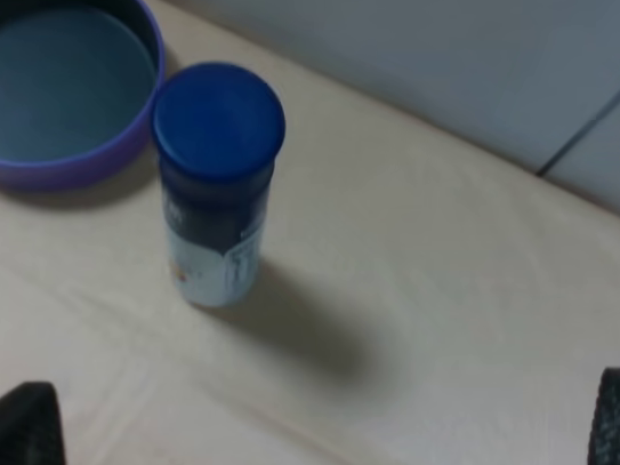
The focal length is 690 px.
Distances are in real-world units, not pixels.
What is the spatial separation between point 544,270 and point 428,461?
0.142 meters

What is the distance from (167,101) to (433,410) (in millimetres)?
245

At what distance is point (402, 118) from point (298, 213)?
101mm

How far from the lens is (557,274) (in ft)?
1.450

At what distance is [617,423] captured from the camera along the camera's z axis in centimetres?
10.4

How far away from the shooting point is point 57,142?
42.1cm

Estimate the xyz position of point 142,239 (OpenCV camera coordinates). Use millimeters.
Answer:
(-98, 4, 407)

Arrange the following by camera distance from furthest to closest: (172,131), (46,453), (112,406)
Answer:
(112,406) > (172,131) > (46,453)

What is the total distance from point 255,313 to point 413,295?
0.319ft

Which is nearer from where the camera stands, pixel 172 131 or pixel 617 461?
pixel 617 461

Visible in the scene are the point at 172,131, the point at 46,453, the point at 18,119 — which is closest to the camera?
the point at 46,453

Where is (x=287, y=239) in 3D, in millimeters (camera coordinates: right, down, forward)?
(-14, 4, 422)

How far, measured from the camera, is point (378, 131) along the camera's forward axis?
1.506ft

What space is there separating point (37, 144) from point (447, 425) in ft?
0.955

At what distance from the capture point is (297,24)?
1.494ft

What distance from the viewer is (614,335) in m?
0.433

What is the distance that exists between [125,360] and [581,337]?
0.272 m

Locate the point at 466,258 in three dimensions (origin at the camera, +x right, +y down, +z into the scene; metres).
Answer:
(0.098, 0.016, 0.436)

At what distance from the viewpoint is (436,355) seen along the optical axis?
41.0cm

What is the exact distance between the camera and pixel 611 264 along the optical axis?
45.1 centimetres

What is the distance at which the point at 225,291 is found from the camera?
367 millimetres

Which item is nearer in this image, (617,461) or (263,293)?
(617,461)
